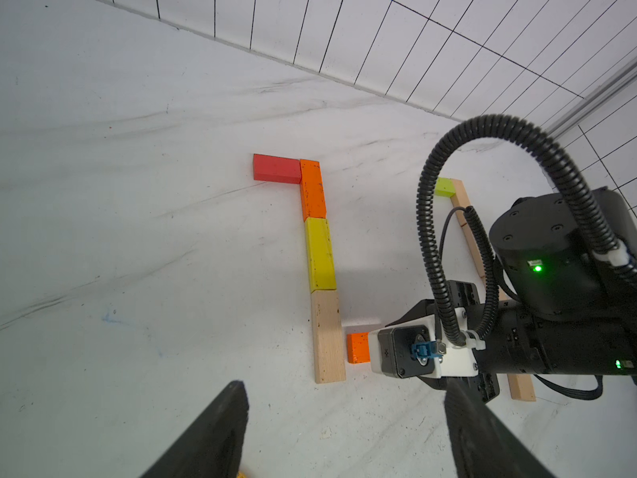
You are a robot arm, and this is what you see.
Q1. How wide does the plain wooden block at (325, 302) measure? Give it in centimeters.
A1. About 3.2 centimeters

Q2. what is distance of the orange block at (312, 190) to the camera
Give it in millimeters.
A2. About 355 millimeters

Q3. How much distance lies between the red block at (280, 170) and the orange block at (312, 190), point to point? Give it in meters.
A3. About 0.048 meters

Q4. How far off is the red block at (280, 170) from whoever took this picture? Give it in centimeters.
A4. About 35.0 centimeters

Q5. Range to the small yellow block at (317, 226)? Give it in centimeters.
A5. About 33.6 centimeters

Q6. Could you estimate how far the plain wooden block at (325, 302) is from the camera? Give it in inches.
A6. About 11.8 inches

